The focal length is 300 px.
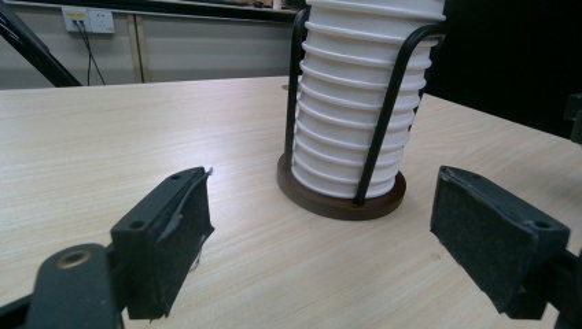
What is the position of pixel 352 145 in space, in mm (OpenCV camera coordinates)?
(39, -12, 194)

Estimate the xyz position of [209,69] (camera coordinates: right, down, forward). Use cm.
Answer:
(-45.3, -52.9, 164.2)

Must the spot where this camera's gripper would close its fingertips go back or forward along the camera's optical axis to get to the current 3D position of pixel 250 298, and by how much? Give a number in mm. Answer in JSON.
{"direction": "forward", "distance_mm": 37}

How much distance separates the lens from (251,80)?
0.54 meters

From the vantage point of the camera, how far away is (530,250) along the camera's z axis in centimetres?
6.2

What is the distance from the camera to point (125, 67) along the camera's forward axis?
1391 mm

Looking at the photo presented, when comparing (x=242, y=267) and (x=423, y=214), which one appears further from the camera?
(x=423, y=214)

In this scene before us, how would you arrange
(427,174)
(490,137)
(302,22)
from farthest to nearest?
1. (490,137)
2. (427,174)
3. (302,22)

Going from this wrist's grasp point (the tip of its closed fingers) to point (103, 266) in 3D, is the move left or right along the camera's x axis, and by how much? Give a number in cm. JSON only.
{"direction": "left", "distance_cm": 4.7}

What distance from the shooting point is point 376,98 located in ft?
0.59

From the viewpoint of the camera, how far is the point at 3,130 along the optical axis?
27.6 centimetres

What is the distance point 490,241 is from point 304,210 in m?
0.15

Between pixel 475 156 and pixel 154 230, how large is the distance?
14.27 inches

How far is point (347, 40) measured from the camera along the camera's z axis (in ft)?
0.55

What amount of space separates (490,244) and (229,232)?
14.9cm

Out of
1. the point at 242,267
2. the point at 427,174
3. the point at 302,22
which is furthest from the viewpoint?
the point at 427,174

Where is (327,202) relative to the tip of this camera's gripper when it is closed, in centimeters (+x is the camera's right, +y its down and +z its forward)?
(1.6, 1.9, 9.5)

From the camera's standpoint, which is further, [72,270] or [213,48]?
[213,48]

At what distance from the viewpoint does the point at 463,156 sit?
33.3 cm

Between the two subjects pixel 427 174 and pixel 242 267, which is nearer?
pixel 242 267

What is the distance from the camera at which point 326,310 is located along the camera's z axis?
0.15m

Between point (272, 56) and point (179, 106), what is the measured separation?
5.165ft

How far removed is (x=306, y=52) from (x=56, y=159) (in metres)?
0.22

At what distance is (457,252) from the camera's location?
86mm

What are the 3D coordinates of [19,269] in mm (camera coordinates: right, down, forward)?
(-139, 54, 151)

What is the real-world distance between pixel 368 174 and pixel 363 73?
0.07 meters

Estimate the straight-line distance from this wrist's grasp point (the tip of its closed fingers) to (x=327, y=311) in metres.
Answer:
0.07
